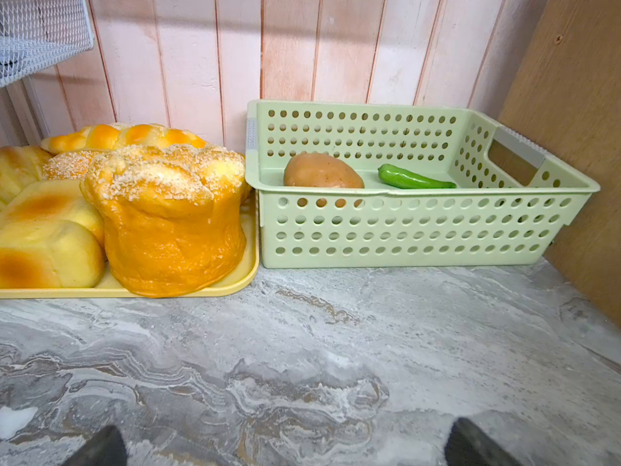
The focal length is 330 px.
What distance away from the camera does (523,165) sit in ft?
1.20

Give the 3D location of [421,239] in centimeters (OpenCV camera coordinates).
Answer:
(9.6, 0.7, 29.7)

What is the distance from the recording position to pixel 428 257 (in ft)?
1.02

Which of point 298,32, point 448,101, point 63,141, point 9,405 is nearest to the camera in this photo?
point 9,405

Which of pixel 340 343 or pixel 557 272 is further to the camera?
pixel 557 272

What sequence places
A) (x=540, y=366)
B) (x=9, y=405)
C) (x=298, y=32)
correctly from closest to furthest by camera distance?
(x=9, y=405)
(x=540, y=366)
(x=298, y=32)

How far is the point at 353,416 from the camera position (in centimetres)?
20.1

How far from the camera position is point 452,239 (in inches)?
11.92

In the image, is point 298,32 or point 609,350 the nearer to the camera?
point 609,350

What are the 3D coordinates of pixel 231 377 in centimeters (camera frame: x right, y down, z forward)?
(-5.3, 9.1, 21.1)

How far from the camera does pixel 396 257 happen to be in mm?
306

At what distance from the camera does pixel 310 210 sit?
260 mm

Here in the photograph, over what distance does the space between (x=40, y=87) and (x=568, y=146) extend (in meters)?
0.58

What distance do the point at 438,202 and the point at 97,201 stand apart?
0.25 meters

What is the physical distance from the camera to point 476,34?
1.413 feet

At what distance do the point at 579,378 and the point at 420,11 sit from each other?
1.251 feet

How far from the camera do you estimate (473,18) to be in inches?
16.58

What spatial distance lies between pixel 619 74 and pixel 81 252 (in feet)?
1.46

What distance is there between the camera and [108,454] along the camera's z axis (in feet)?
0.26

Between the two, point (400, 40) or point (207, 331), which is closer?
point (207, 331)

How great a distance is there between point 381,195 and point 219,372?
169 mm

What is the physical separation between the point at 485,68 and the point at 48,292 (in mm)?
532

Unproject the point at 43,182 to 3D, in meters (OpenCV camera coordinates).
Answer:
(-0.235, -0.041, 0.272)
